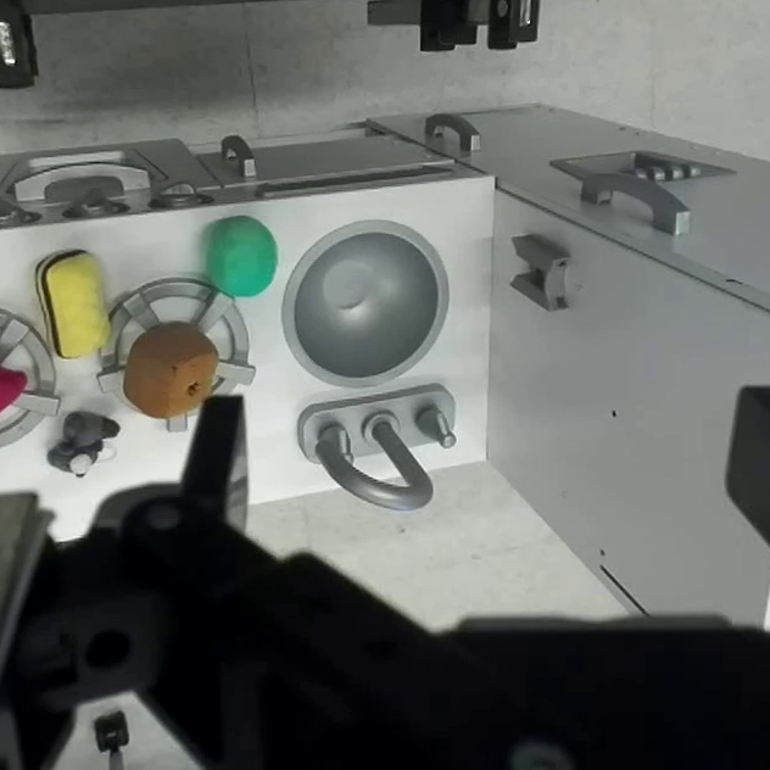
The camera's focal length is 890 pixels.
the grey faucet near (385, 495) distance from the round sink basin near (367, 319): 6.7 in.
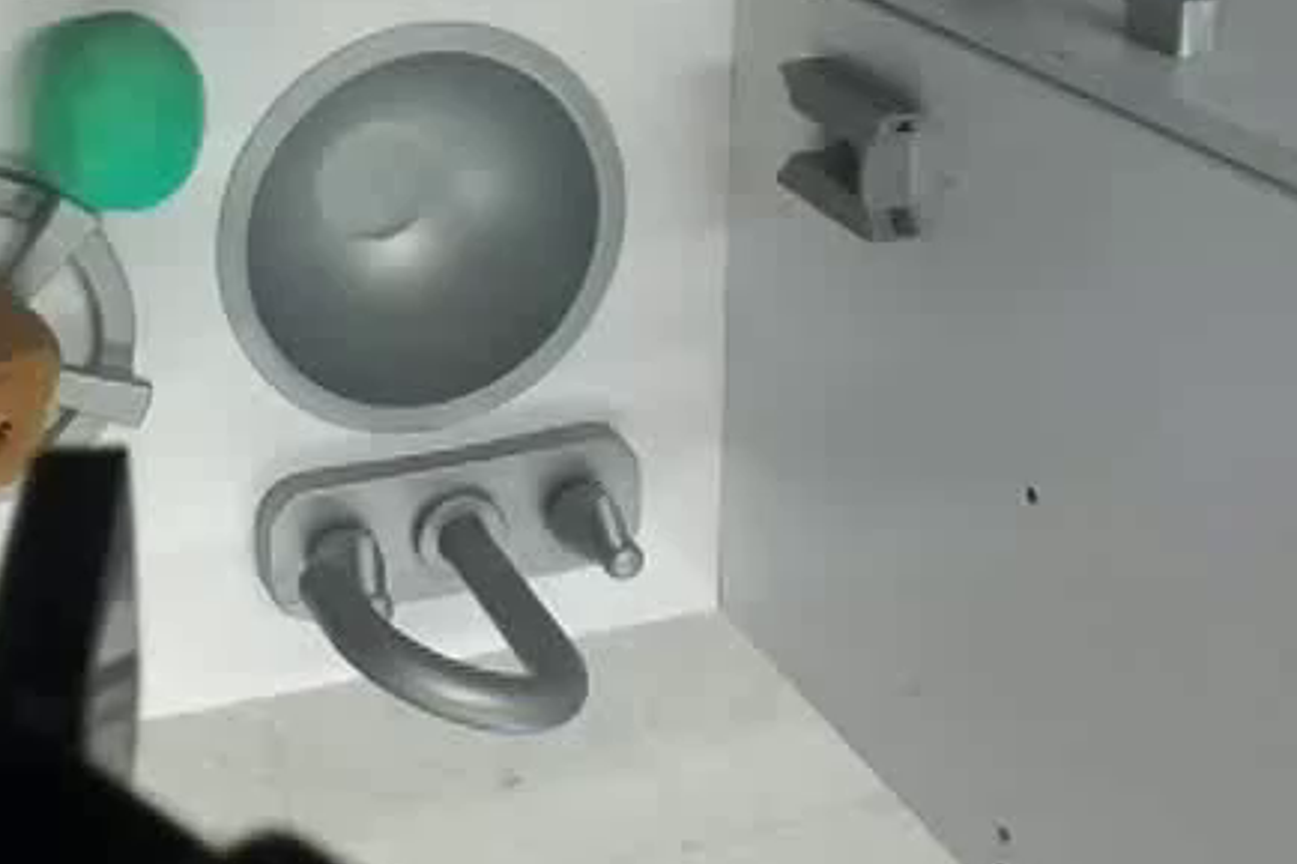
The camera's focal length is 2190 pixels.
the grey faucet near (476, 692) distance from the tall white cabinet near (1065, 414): 9.5 in.
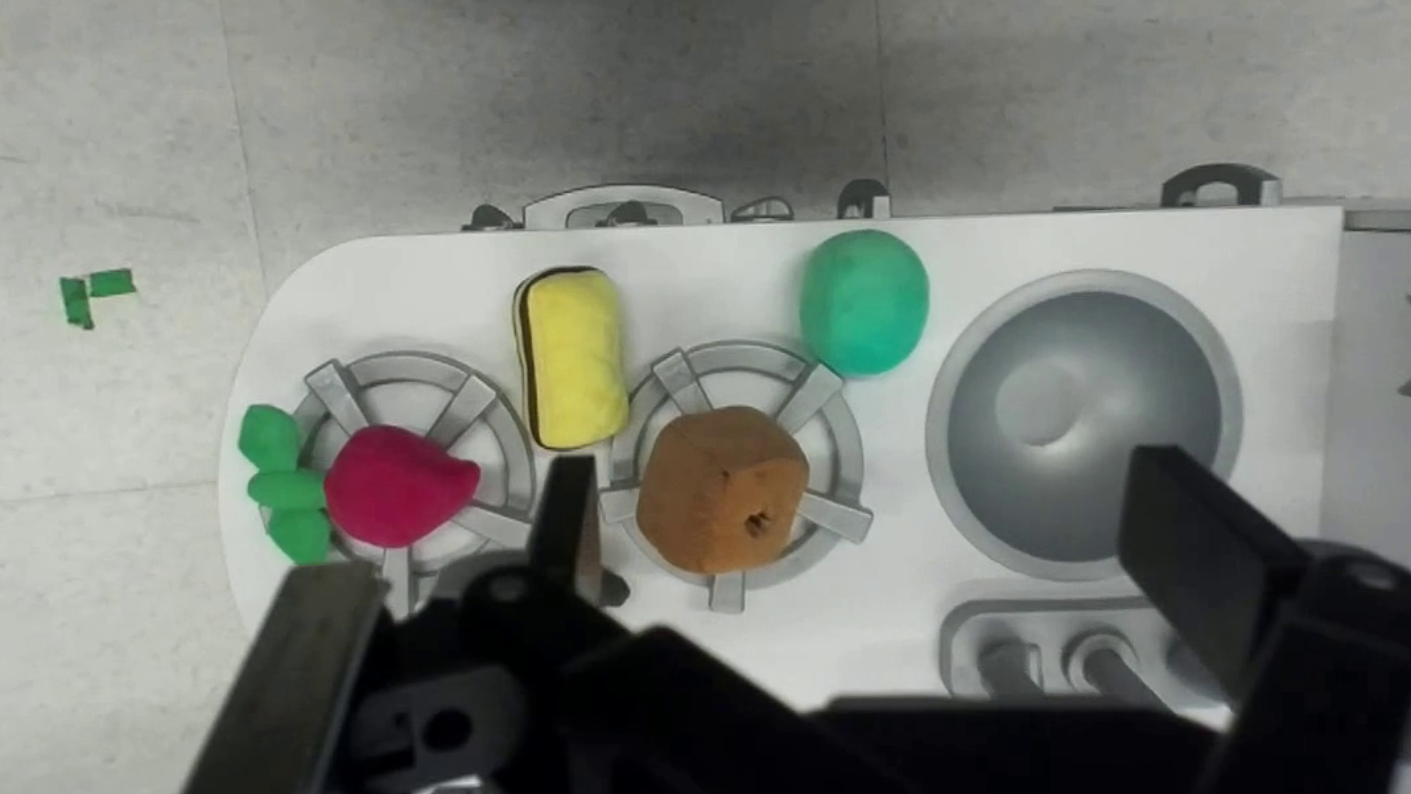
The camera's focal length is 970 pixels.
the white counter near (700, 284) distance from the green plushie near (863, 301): 3.5 in.
